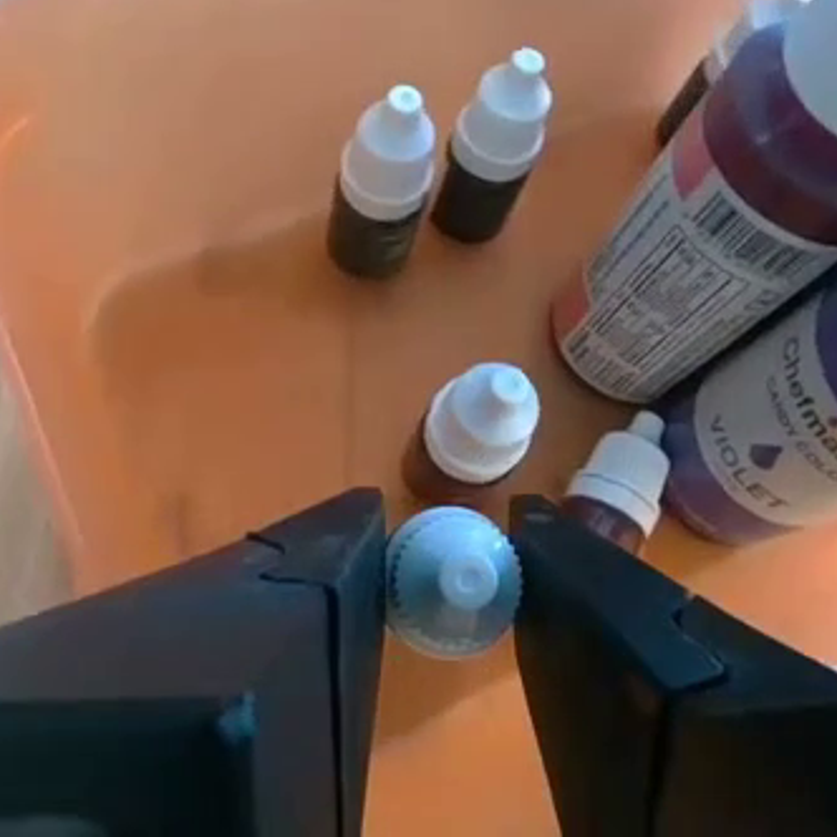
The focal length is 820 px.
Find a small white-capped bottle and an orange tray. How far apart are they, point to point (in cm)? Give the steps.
Small white-capped bottle: pixel (452, 581), depth ≈ 9.0 cm
Orange tray: pixel (286, 397), depth ≈ 15.9 cm
Gap in the image plane ≈ 3.2 cm
Depth gap = 15.9 − 9.0 = 6.9 cm
Distance = √(gap in the image plane² + depth gap²) = √(3.2² + 6.9²) = 7.6 cm
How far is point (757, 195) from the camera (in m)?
0.11
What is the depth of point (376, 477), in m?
0.15
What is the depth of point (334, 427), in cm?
15.8
